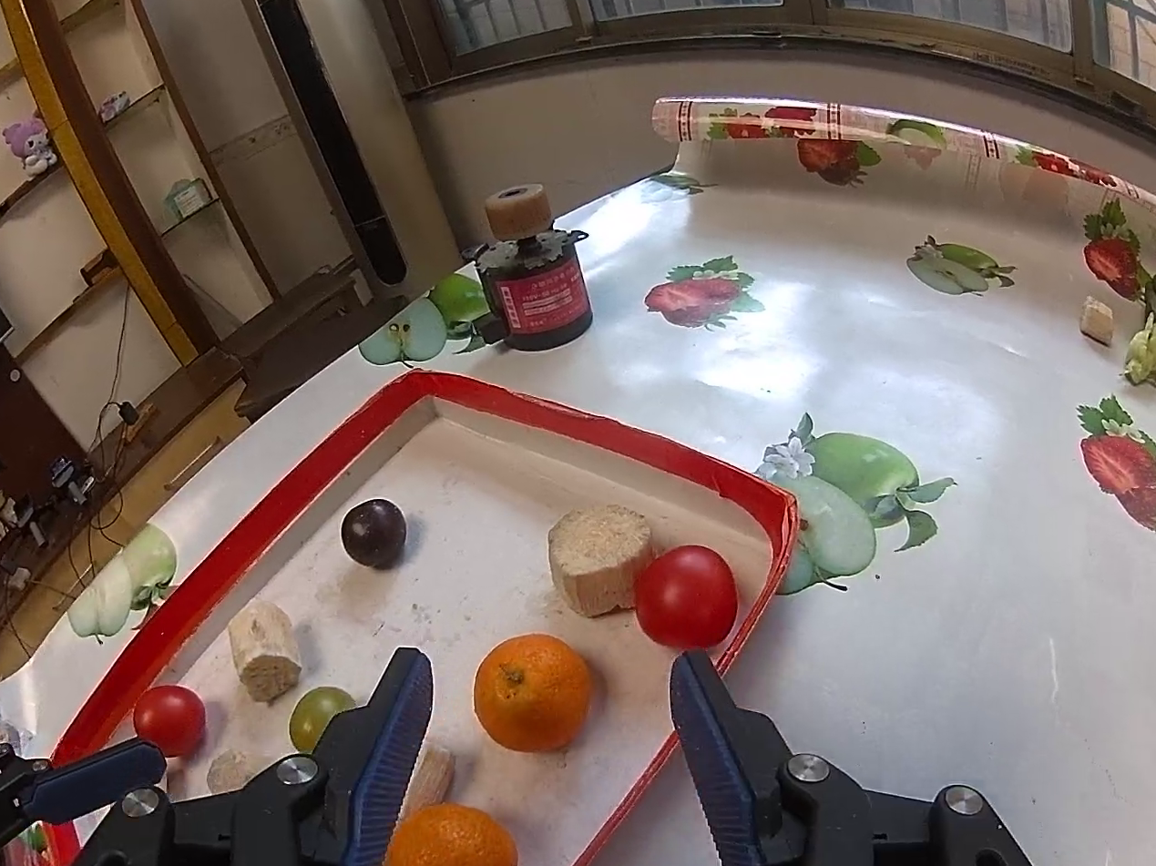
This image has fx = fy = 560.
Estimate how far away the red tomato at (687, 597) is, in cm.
16.5
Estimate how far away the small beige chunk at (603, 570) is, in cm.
18.8
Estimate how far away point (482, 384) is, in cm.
25.0
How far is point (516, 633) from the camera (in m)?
0.197
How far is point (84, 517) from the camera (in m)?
1.261
